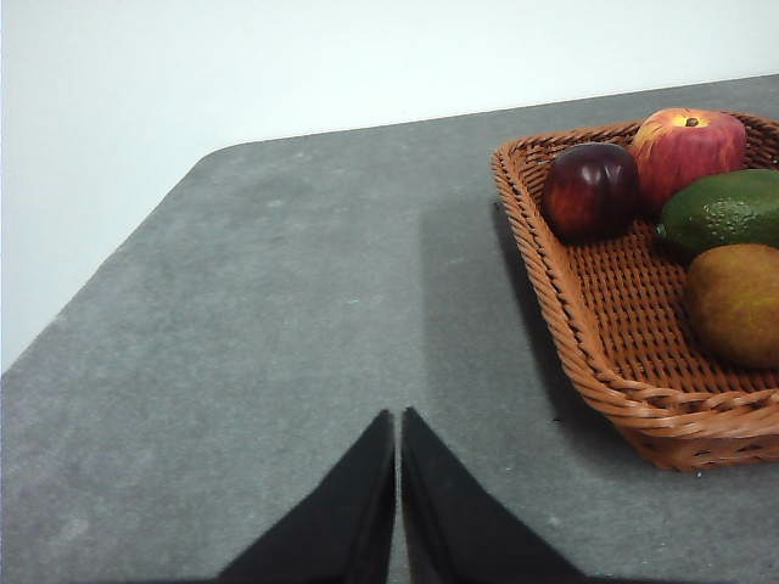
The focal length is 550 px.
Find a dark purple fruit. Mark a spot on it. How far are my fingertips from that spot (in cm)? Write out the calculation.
Where the fingertips would meet: at (402, 425), depth: about 12.3 cm
Dark purple fruit: at (589, 187), depth: about 34.4 cm
Ahead = object depth - fingertip depth = 34.4 - 12.3 = 22.1 cm
Right of the fingertips: about 11.8 cm
Down from the fingertips: about -9.5 cm
Distance = sqrt(ahead^2 + right^2 + down^2) = sqrt(22.1^2 + 11.8^2 + (-9.5)^2) = 26.8 cm
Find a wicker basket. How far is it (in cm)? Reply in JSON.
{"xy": [584, 353], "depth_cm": 21.5}
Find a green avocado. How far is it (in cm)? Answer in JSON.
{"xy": [724, 209], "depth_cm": 30.6}
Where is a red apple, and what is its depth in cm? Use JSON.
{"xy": [687, 146], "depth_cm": 34.2}
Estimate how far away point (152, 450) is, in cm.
28.5
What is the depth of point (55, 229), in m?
0.77
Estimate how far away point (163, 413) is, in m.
0.31
